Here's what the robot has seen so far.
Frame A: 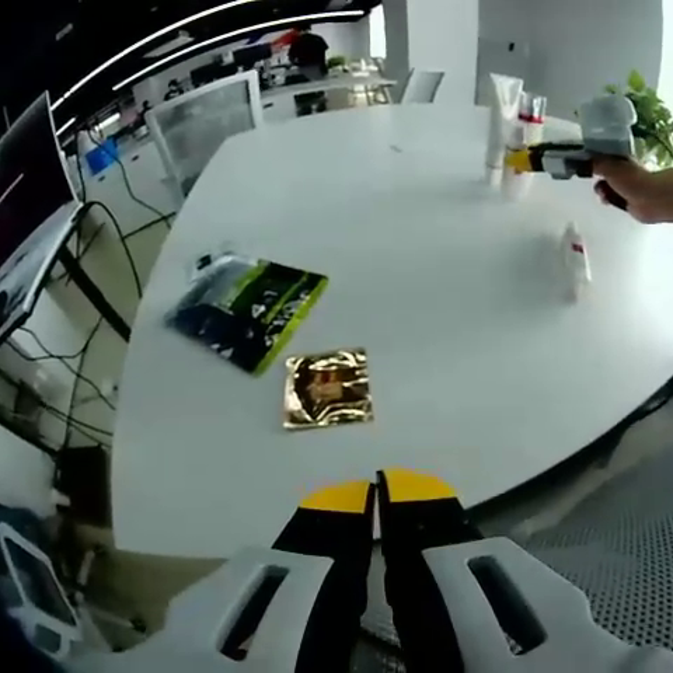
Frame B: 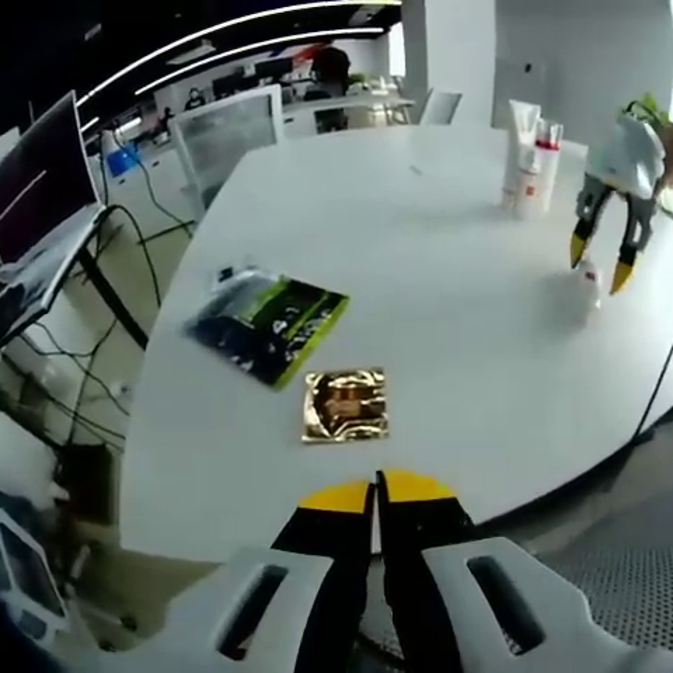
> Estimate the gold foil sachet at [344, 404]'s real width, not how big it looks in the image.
From the image, the width of the gold foil sachet at [344, 404] is estimated at 6.4 cm.
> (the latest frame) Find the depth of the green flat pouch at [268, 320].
The estimated depth of the green flat pouch at [268, 320] from the camera is 28.2 cm.
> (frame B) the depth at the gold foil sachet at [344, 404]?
The gold foil sachet at [344, 404] is at a depth of 22.4 cm.
